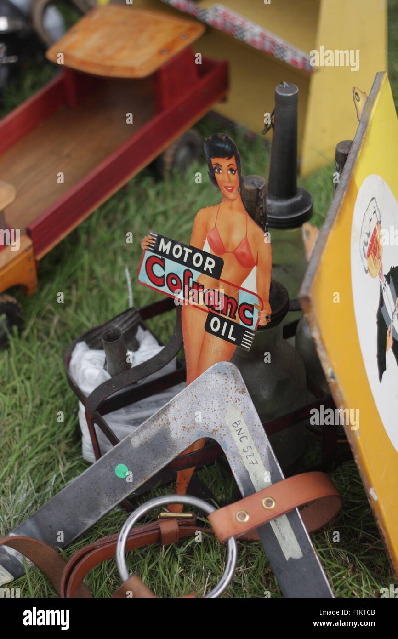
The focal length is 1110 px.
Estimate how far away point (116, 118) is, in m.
1.674
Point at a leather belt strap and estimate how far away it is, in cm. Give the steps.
Pixel: (280, 505)
Endpoints: (210, 522), (338, 491)
Size in the image = √((338 - 210)² + (522 - 491)²) = 132 px
Physical size ≈ 11.8 cm
Distance = focal length × physical size / size in the image = 1110 × 11.8 / 132 = 99.2 cm
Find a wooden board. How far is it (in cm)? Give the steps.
Pixel: (123, 42)
Endpoints: (47, 52), (204, 30)
Size in the image = √((204 - 47)² + (52 - 30)²) = 159 px
Physical size ≈ 22.3 cm
Distance = focal length × physical size / size in the image = 1110 × 22.3 / 159 = 155.7 cm
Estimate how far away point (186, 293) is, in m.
1.077
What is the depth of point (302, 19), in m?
1.664
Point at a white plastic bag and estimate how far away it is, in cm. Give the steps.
Pixel: (97, 376)
Endpoints: (84, 459), (148, 331)
Size in the image = √((148 - 84)² + (459 - 331)²) = 143 px
Physical size ≈ 15.5 cm
Distance = focal length × physical size / size in the image = 1110 × 15.5 / 143 = 120.3 cm
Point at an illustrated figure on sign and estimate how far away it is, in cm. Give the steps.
Pixel: (235, 268)
Endpoints: (182, 493), (235, 145)
Size in the image = √((235 - 182)² + (493 - 145)²) = 352 px
Physical size ≈ 32.8 cm
Distance = focal length × physical size / size in the image = 1110 × 32.8 / 352 = 103.4 cm
